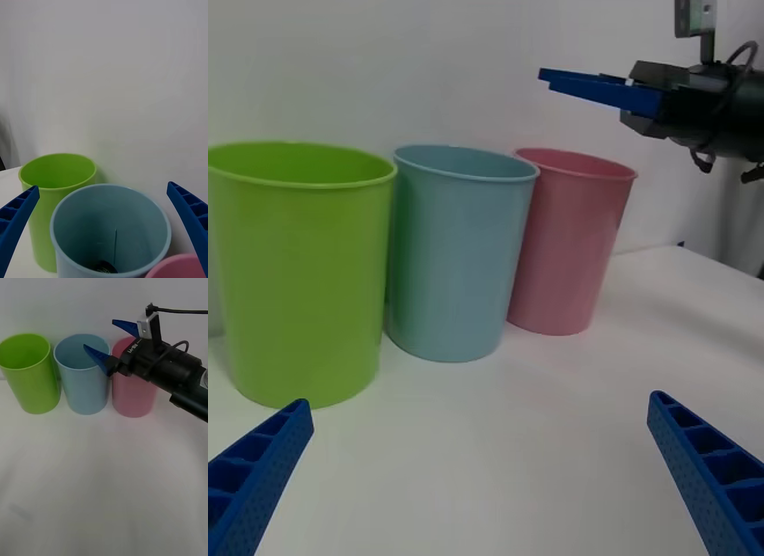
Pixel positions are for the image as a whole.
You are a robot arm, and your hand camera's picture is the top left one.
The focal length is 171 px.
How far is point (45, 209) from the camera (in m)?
0.314
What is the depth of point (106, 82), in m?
0.351
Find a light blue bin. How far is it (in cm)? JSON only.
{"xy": [65, 244], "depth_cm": 28.8}
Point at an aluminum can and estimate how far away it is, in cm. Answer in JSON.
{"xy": [104, 266], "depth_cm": 35.2}
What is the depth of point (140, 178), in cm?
32.1
